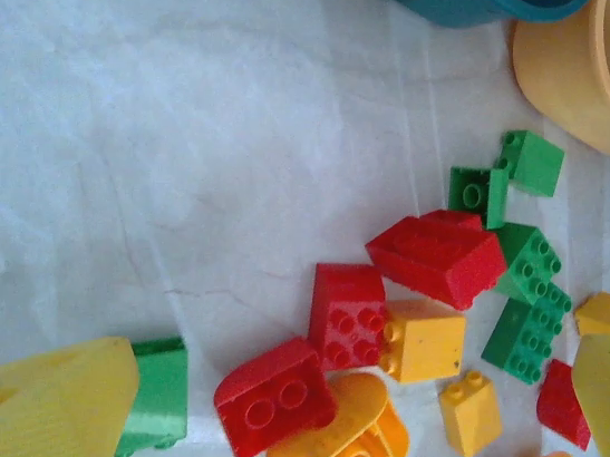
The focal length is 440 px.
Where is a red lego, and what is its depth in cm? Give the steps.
Pixel: (276, 396)
Edge pixels: (220, 419), (323, 376)
Span in pixels = √((323 − 220)² + (419 − 376)²) = 112 px
True span ≈ 4.6 cm
Distance from the camera = focal length × true span / span in pixels = 440 × 4.6 / 112 = 18.1 cm
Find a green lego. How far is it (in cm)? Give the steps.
Pixel: (480, 190)
Edge pixels: (450, 196), (505, 200)
Span in pixels = √((505 − 450)² + (200 − 196)²) = 55 px
True span ≈ 3.1 cm
Distance from the camera = focal length × true span / span in pixels = 440 × 3.1 / 55 = 24.8 cm
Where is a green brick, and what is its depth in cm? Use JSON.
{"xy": [157, 421], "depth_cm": 17.3}
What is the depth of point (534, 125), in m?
0.285
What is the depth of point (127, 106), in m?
0.173
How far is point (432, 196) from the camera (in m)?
0.249
